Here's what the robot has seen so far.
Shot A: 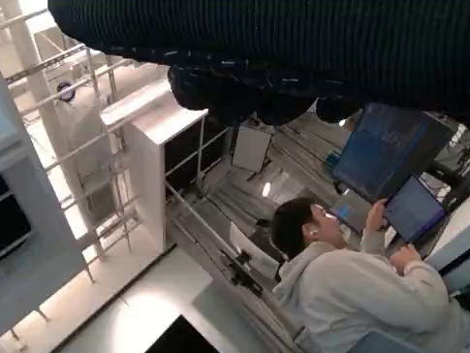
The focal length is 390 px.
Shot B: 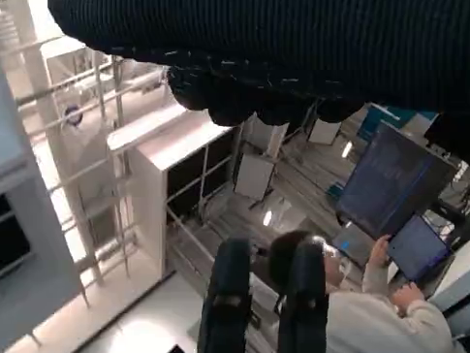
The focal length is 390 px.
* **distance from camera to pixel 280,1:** 2.6 inches
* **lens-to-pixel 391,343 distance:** 36.8 inches
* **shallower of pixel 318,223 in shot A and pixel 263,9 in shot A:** pixel 263,9 in shot A
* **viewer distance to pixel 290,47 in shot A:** 2.5 inches
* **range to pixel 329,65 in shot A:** 2.5 inches
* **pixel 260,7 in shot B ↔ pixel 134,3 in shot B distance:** 1.0 inches
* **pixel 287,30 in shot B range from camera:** 2.6 inches
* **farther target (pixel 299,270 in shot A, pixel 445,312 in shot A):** pixel 299,270 in shot A
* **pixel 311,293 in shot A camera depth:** 42.3 inches
